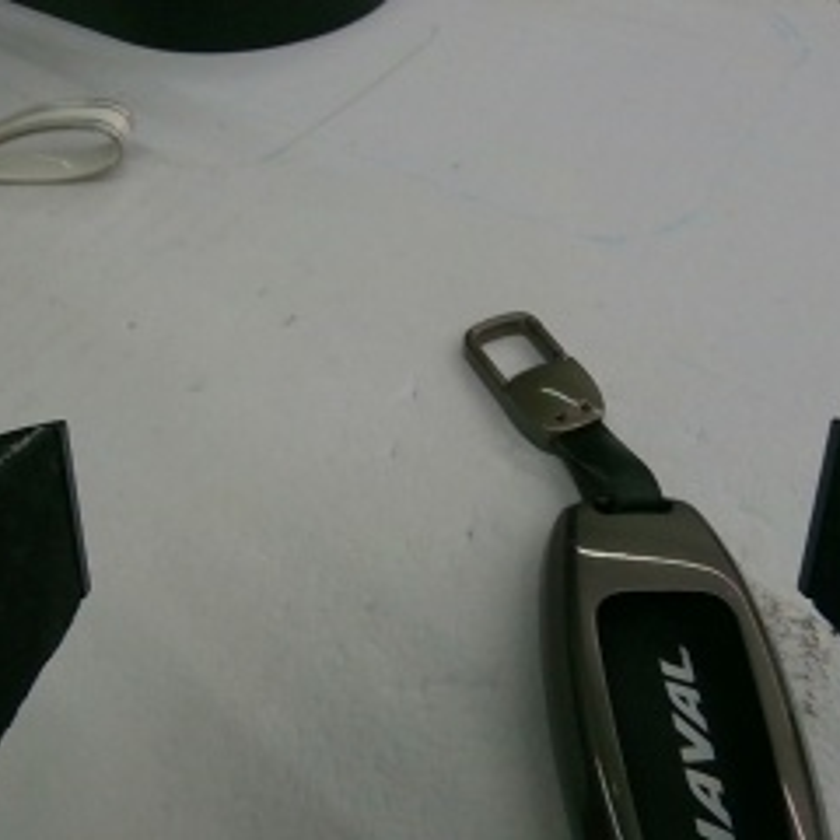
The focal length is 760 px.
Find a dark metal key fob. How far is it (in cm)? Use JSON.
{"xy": [684, 761], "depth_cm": 12.6}
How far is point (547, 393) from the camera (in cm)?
18.1
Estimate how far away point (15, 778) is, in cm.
13.9
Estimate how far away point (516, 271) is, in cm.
22.0
